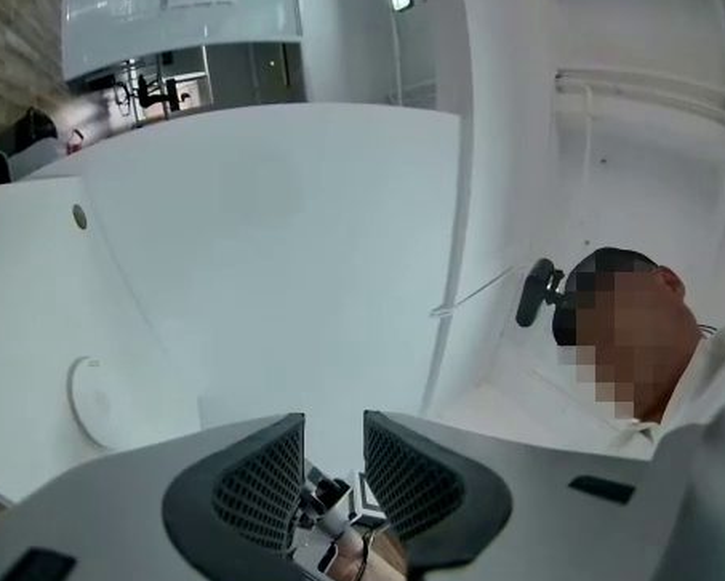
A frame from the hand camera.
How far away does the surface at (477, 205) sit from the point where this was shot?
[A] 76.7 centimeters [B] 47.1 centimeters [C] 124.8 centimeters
C
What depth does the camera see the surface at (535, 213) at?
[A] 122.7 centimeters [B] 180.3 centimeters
B
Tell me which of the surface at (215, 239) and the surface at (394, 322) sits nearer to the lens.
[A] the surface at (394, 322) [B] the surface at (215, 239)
B
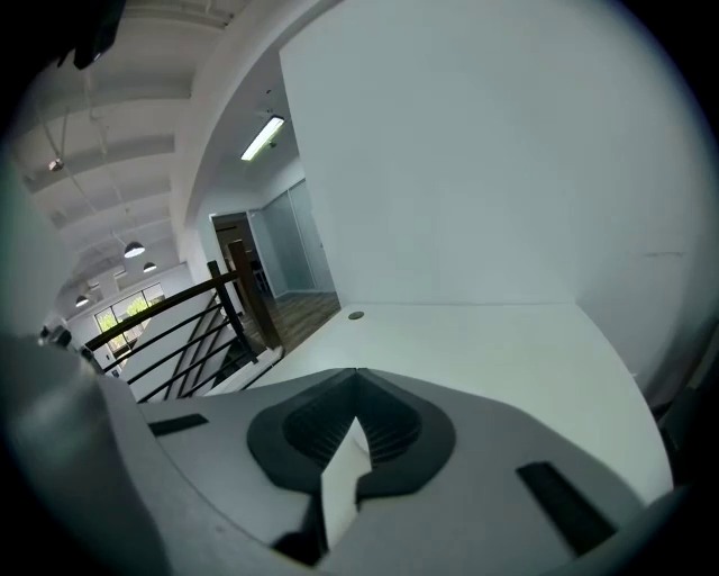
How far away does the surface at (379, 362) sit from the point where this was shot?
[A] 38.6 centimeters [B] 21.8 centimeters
A
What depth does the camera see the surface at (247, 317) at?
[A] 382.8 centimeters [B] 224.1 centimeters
A
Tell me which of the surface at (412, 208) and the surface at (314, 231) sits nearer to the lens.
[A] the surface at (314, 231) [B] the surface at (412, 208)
B
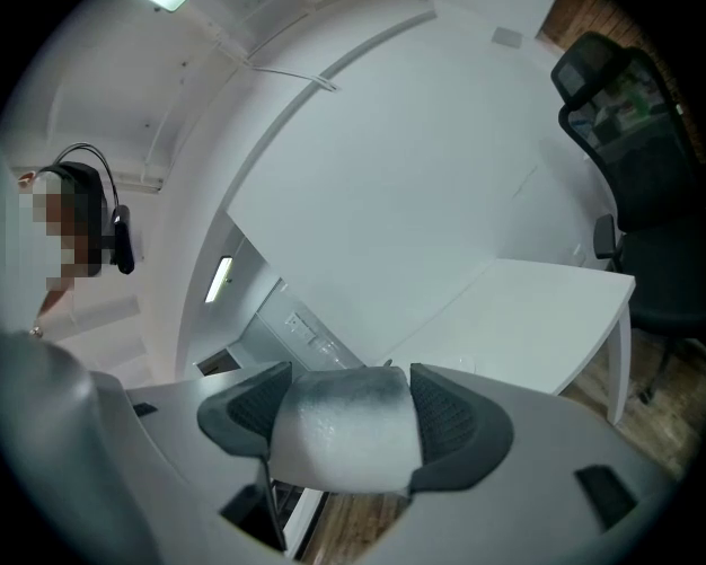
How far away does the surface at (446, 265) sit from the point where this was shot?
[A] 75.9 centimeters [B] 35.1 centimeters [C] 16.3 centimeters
A
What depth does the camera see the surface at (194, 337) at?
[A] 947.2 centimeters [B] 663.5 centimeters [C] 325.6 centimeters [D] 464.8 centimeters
C
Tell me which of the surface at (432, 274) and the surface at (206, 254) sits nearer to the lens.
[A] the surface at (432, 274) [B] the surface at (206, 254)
A
